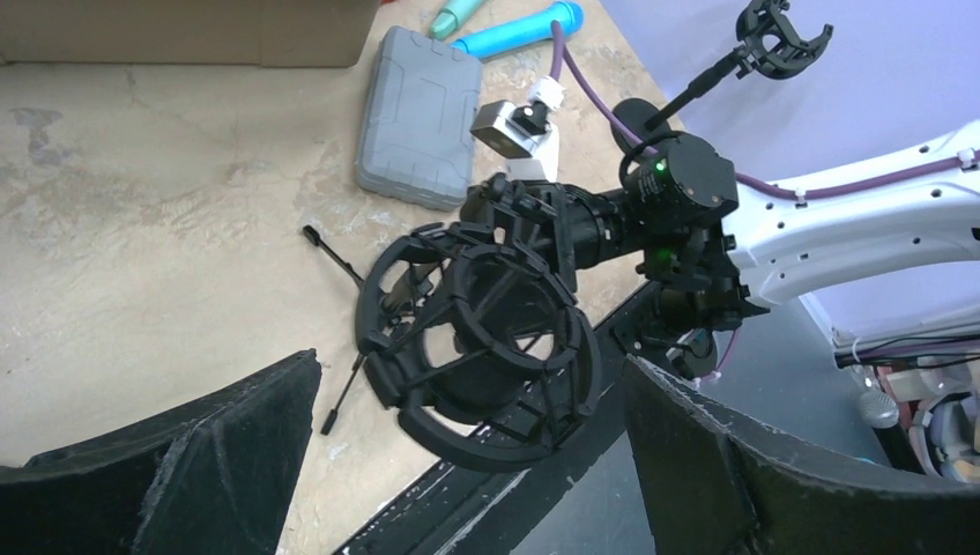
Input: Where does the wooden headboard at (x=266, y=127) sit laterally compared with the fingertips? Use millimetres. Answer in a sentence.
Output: This image doesn't seem to have a wooden headboard in it.
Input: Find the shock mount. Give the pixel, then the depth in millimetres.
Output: (x=485, y=335), 155 millimeters
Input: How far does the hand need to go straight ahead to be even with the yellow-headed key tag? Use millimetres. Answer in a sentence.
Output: I can't tell, because I don't see any yellow-headed key tag.
